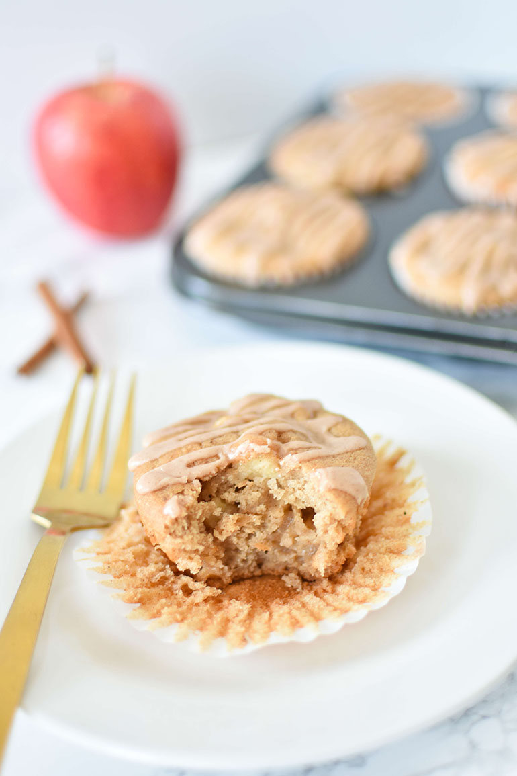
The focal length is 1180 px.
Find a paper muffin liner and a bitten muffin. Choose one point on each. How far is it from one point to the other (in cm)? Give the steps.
Paper muffin liner: pixel (269, 596), depth ≈ 35.9 cm
Bitten muffin: pixel (255, 490), depth ≈ 36.6 cm
Offset across the image ≈ 3.2 cm
Depth offset = 36.6 − 35.9 = 0.7 cm
Total distance = √(offset across the image² + depth offset²) = √(3.2² + 0.7²) = 3.3 cm
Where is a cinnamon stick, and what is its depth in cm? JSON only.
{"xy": [65, 327], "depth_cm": 51.3}
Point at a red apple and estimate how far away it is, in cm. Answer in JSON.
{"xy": [110, 154], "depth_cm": 57.3}
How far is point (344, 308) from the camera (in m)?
0.481
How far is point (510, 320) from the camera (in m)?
0.459
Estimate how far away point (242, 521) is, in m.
0.367
